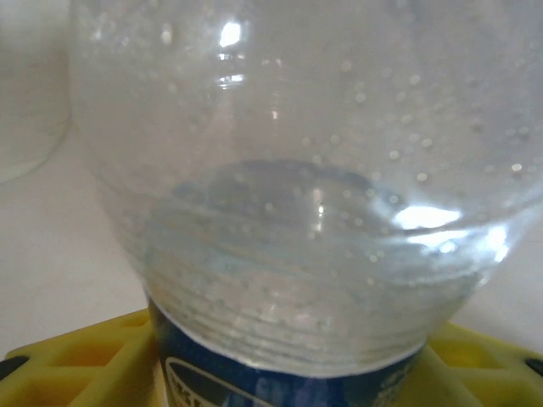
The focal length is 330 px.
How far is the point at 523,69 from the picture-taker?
0.154 meters

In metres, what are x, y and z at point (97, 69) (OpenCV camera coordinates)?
(-0.108, -0.084, 0.207)

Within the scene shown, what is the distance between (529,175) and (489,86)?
0.159 feet

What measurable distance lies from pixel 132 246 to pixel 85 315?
92mm

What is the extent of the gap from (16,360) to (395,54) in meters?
0.185

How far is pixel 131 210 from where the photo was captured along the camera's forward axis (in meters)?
0.229

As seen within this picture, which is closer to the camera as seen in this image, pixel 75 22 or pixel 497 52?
pixel 497 52

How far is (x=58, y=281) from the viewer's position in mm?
274

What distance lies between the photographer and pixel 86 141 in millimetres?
225

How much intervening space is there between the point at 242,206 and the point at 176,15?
0.376 feet

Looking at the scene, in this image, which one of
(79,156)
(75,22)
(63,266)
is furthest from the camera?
(63,266)

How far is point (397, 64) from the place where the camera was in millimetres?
168

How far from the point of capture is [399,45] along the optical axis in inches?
6.52

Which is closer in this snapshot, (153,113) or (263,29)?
(263,29)

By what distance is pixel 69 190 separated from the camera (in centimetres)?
24.3

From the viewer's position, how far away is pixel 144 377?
0.072 metres

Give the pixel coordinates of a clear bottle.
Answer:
(297, 254)

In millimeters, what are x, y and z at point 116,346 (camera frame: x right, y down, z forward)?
(-33, 30, 70)
